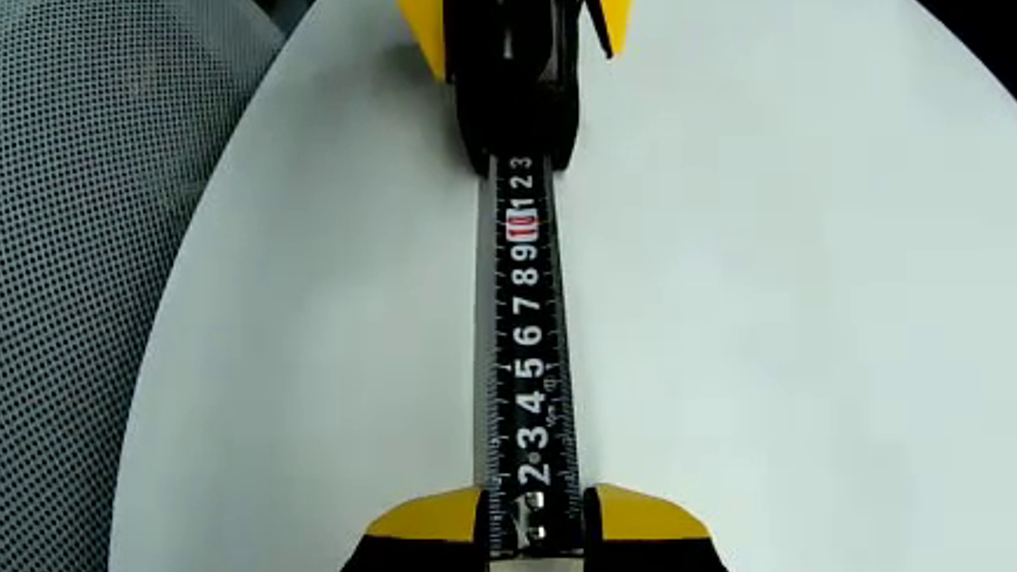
- The black tape measure width in inches? Just the number.
= 0.8
- What's the z-distance of the black tape measure from the camera in inches? Just the number.
= 4.5
